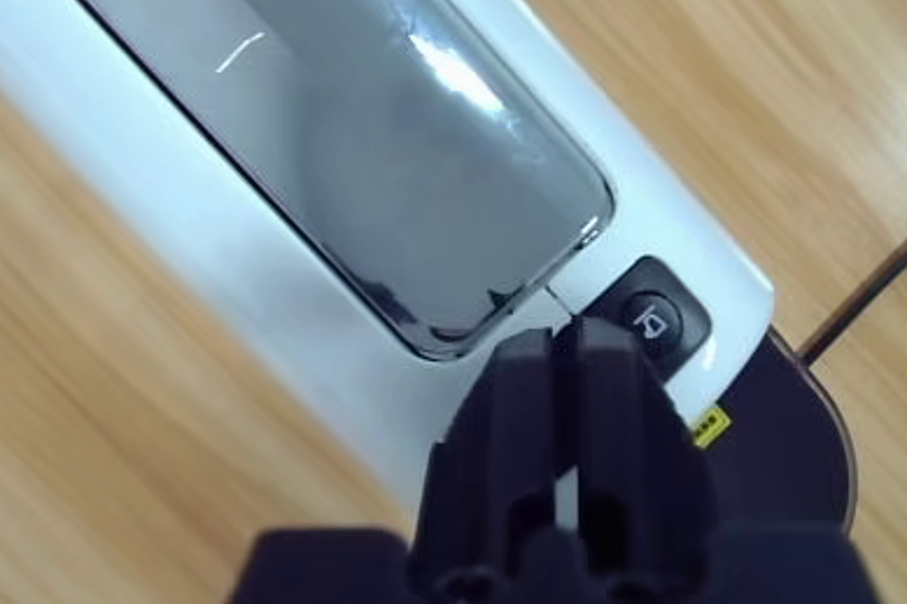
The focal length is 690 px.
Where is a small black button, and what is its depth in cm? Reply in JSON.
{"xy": [649, 311], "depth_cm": 13.3}
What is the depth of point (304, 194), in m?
0.13
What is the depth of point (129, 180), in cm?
13.8
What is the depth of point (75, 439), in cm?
31.2
